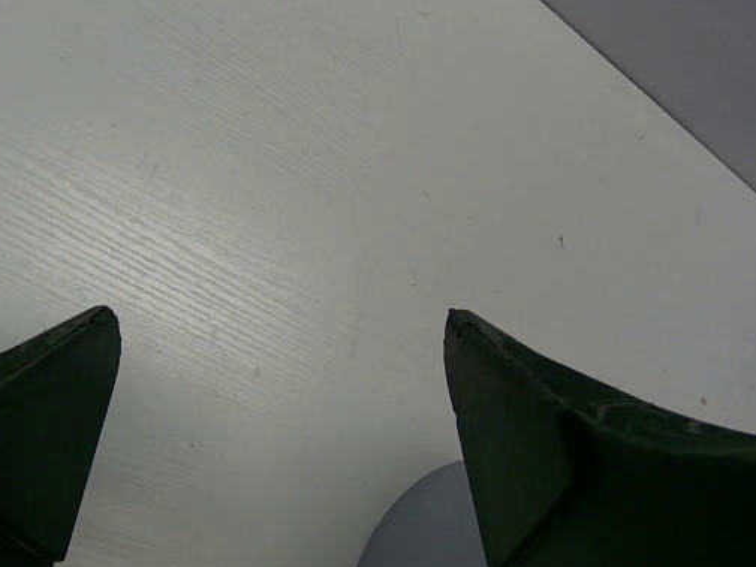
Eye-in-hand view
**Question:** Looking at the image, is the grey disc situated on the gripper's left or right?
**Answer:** right

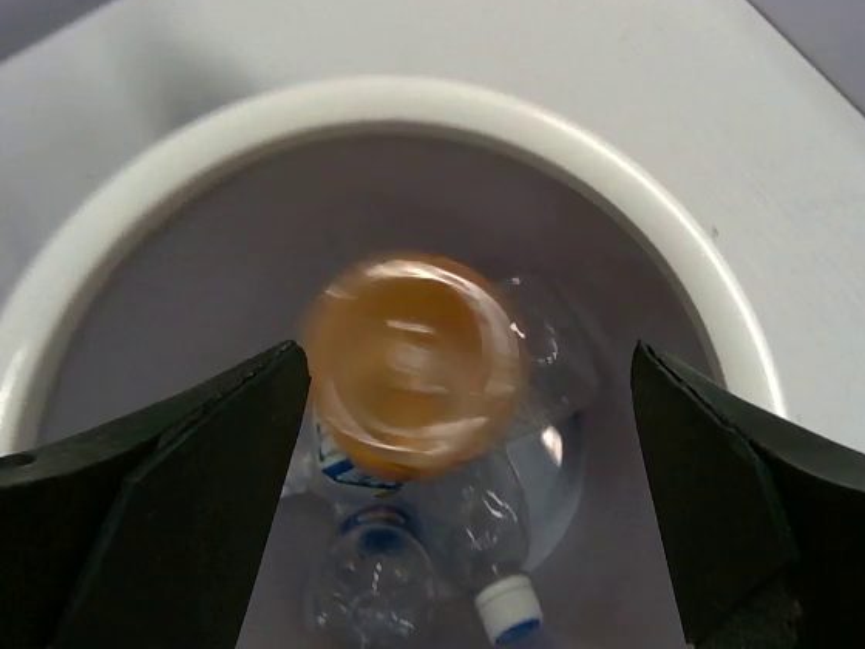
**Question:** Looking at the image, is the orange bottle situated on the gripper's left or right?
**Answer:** left

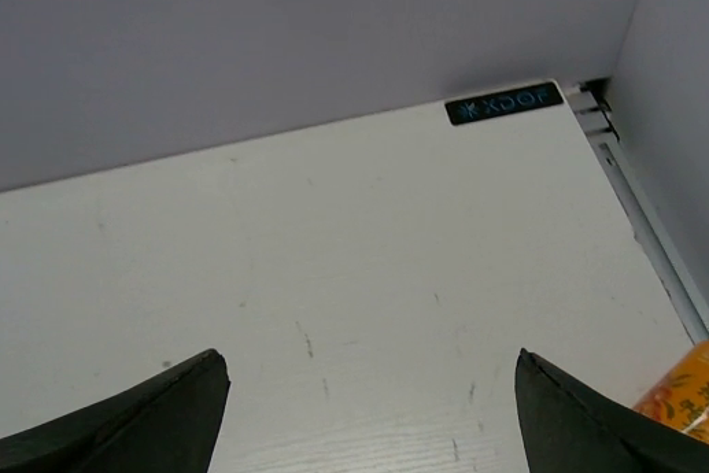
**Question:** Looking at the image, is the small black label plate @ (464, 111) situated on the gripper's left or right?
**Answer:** right

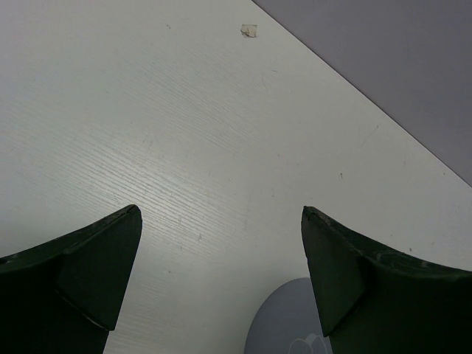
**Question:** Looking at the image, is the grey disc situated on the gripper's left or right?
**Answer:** right

